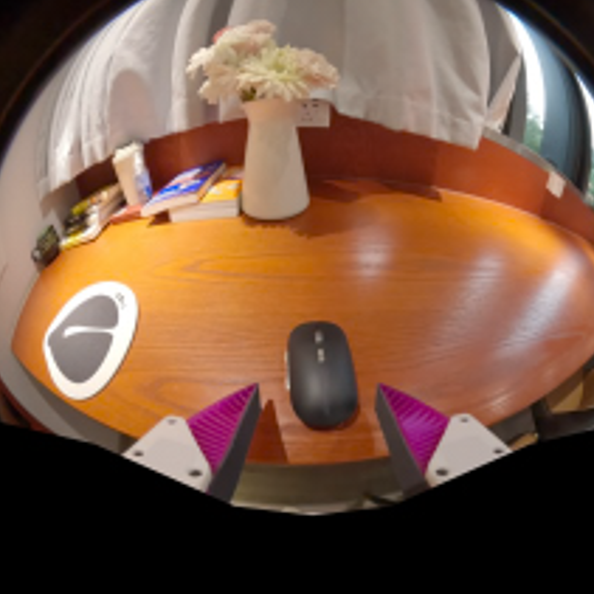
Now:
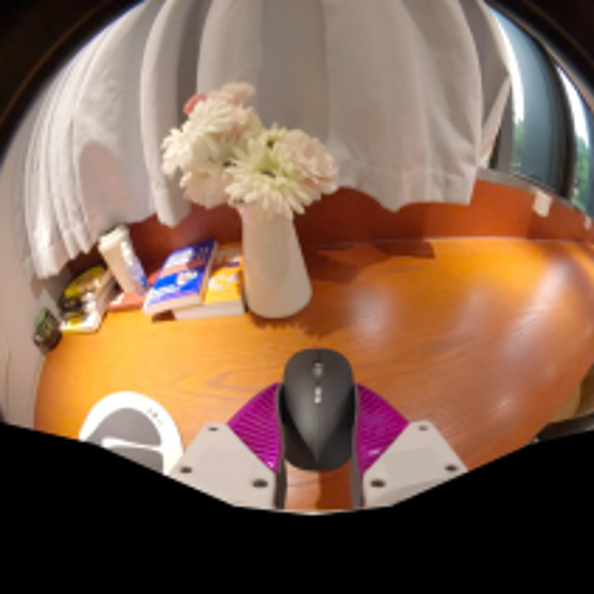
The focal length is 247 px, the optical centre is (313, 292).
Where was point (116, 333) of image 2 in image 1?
[111, 239]
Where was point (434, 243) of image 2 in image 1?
[443, 192]
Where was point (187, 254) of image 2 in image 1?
[194, 171]
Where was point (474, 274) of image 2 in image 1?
[481, 222]
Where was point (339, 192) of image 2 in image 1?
[347, 123]
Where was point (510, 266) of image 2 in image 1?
[520, 229]
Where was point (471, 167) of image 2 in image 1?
[478, 116]
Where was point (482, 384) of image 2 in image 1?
[488, 312]
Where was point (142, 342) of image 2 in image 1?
[133, 241]
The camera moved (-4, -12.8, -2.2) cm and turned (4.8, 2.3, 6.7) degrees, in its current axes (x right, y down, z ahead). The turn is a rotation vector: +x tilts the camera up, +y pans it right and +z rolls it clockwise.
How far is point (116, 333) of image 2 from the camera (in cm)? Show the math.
In image 1: (111, 239)
Lens distortion: too large to triangulate
Depth: about 42.0 cm
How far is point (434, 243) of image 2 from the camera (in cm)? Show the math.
In image 1: (443, 192)
Lens distortion: too large to triangulate
Depth: about 64.2 cm
